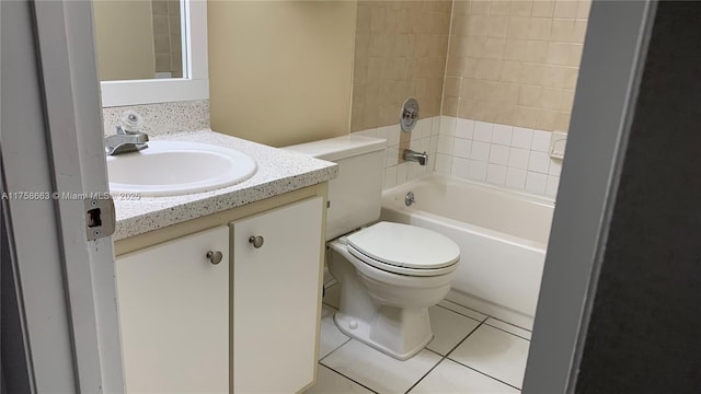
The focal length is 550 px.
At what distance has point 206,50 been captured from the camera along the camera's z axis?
5.75 ft

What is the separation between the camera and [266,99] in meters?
2.04

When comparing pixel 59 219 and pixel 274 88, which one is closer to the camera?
pixel 59 219

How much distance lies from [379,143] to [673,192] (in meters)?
1.86

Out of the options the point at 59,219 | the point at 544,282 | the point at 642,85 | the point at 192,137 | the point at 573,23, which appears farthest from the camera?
the point at 573,23

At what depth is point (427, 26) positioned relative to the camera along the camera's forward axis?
112 inches

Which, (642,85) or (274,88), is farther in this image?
(274,88)

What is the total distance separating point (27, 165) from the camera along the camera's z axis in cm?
61

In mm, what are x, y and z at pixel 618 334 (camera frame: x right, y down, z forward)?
(220, 113, 451)

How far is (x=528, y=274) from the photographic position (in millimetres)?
2352

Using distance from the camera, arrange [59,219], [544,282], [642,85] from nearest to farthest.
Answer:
[642,85] → [544,282] → [59,219]

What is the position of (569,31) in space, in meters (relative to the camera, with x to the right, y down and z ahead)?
(1.06, -0.80, 2.67)

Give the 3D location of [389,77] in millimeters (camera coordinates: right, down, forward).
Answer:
(188, -581, 2660)

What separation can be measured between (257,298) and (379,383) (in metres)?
0.73

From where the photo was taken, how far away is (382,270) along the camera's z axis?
2.00 meters

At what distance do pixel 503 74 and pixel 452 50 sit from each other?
1.06 ft

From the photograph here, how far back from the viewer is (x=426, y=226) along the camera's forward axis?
261 cm

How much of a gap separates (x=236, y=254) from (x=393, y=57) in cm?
158

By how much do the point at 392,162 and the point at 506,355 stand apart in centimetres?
111

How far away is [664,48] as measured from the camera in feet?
1.28

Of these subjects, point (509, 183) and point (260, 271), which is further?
point (509, 183)

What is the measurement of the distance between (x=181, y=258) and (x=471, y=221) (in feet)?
6.90

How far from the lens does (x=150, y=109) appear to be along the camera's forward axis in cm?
166
